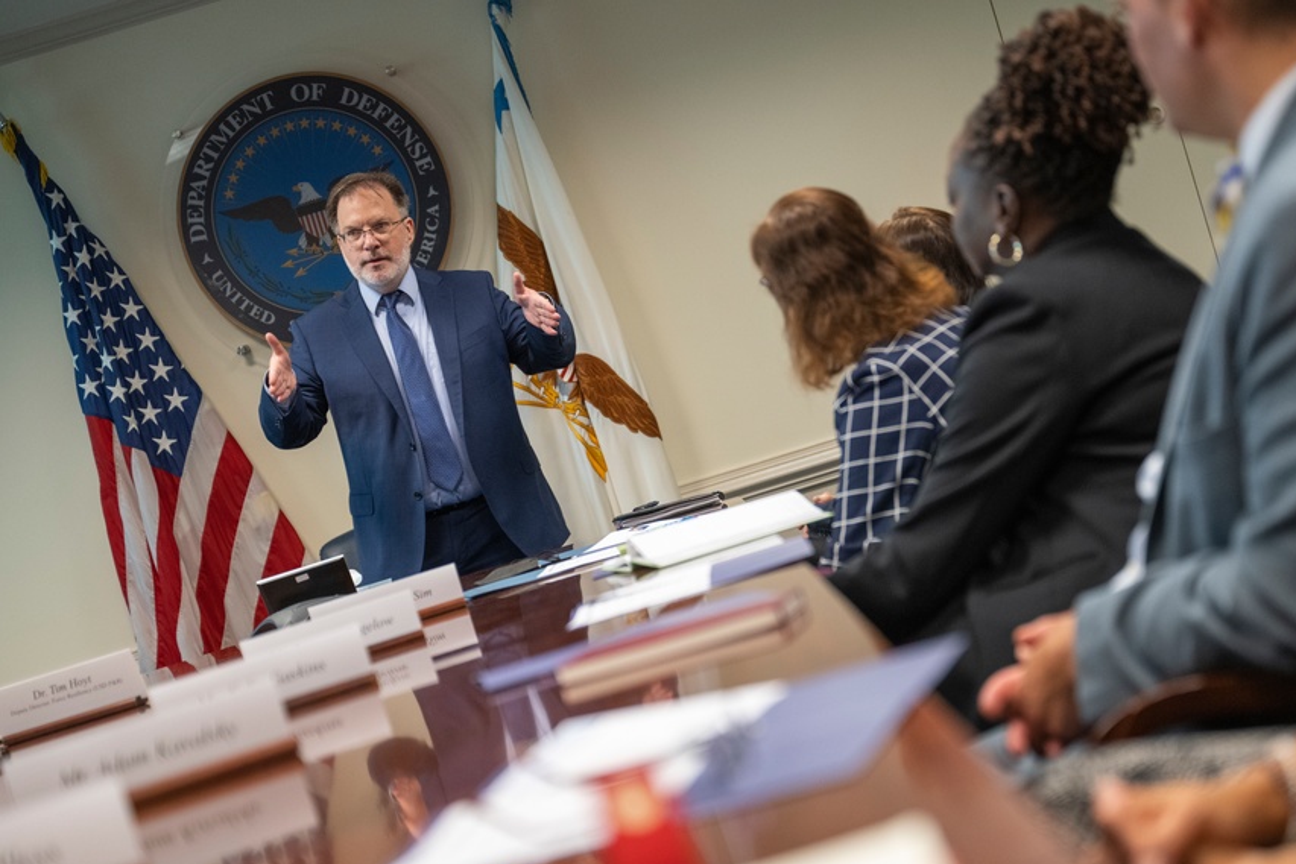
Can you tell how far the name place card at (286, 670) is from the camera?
2.22 m
